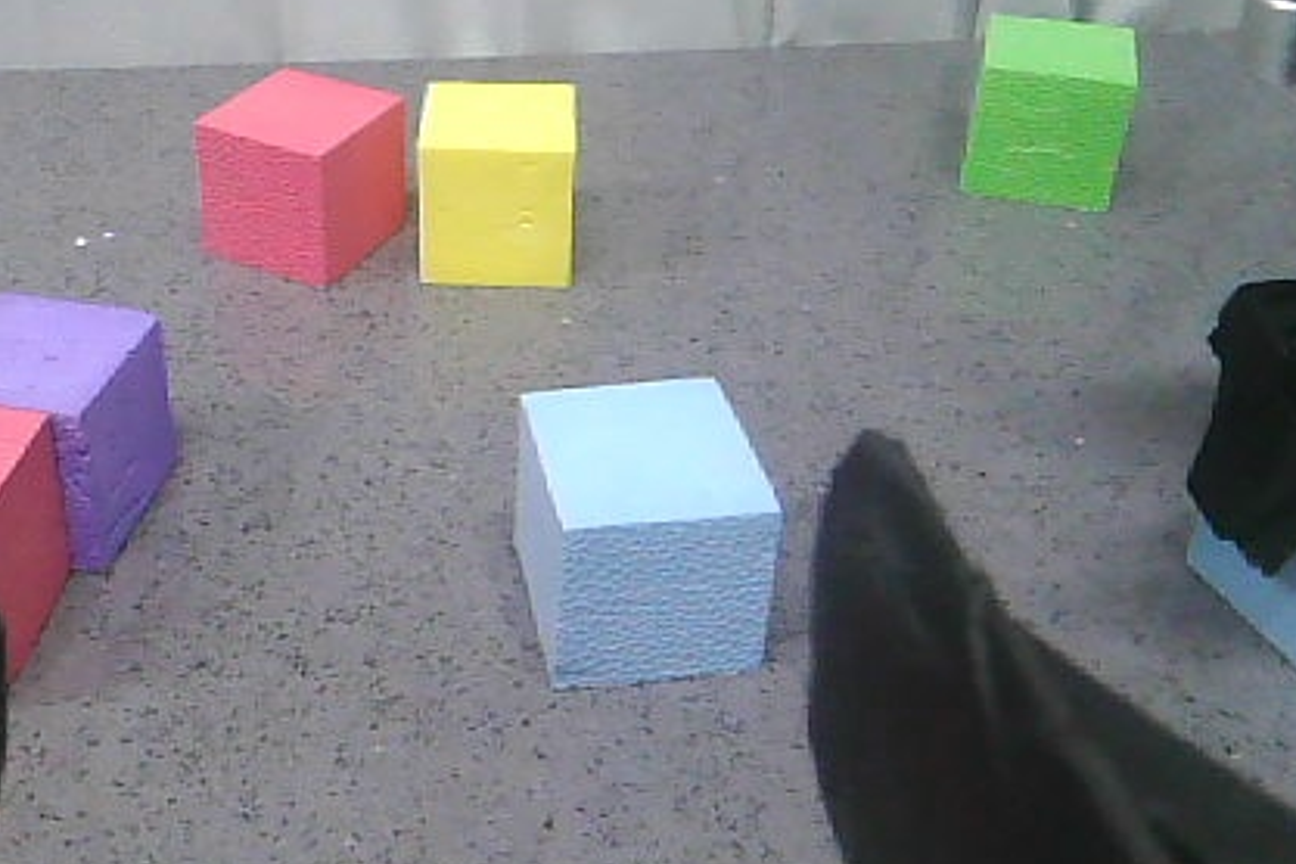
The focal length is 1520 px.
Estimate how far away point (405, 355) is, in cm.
56.4
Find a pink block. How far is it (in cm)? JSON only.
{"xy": [303, 150], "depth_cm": 57.6}
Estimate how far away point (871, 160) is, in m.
0.70
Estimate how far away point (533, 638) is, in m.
0.44
